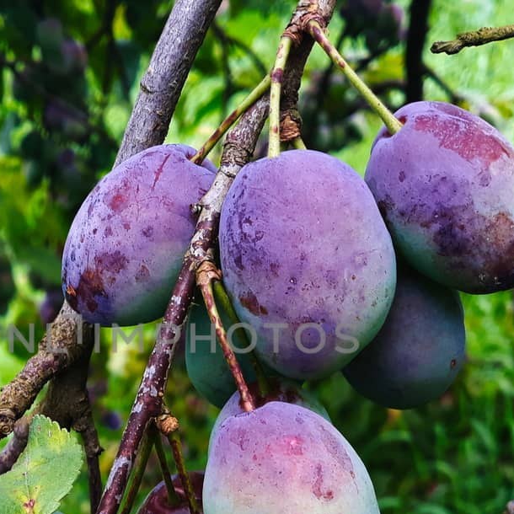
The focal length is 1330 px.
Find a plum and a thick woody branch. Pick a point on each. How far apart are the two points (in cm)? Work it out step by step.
Plum: at (305, 262), depth: about 26.6 cm
Thick woody branch: at (166, 350), depth: about 25.9 cm
Gap across the image: about 3.3 cm
Depth gap = 26.6 - 25.9 = 0.7 cm
Total distance = sqrt(gap across the image^2 + depth gap^2) = sqrt(3.3^2 + 0.7^2) = 3.4 cm
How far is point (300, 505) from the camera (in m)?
0.25
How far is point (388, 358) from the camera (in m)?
0.30
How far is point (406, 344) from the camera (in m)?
0.29
